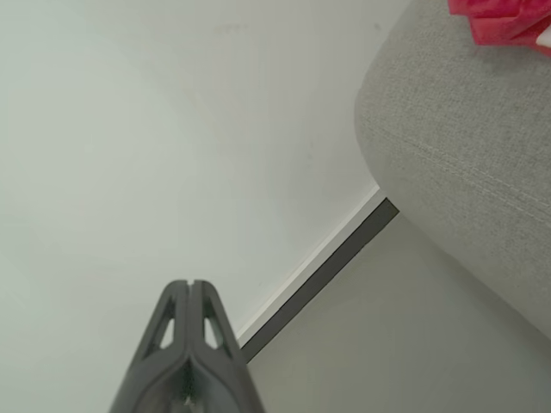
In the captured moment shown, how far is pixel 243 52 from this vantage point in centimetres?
62.5

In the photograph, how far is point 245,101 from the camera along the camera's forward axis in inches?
25.68

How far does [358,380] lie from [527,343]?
0.780 feet

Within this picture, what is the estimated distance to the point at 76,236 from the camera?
0.66 meters

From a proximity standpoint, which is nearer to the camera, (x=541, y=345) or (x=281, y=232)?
(x=541, y=345)

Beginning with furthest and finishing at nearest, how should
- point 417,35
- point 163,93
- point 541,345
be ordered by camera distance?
point 163,93
point 541,345
point 417,35

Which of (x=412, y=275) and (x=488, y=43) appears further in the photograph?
(x=412, y=275)

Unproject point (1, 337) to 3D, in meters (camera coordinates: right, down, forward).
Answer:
(-0.521, 0.245, 0.696)

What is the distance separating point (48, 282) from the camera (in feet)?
2.23

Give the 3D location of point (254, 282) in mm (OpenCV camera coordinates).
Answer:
(-41, 143, 784)

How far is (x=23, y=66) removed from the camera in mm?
552

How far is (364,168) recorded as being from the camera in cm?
74.7

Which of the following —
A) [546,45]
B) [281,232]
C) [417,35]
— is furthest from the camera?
[281,232]

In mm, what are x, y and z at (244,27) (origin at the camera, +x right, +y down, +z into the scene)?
(-47, -243, 612)

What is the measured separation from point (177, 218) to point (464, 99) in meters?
0.49

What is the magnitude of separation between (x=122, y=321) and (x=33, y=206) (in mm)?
272

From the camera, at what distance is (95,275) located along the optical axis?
27.42 inches

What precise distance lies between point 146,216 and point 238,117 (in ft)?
0.71

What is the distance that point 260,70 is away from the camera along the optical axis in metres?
0.64

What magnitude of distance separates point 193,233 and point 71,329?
0.31m

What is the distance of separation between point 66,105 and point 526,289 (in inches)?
22.86

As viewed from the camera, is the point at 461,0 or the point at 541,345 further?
the point at 541,345

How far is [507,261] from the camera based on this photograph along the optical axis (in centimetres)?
27.6
